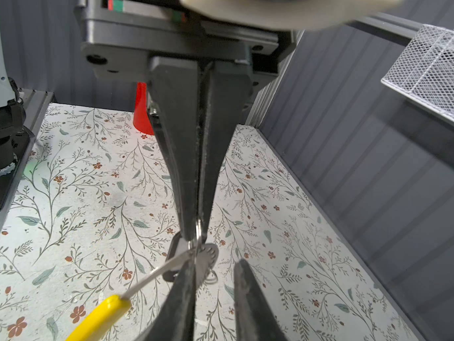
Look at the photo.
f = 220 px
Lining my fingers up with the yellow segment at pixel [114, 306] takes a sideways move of 5 cm left.
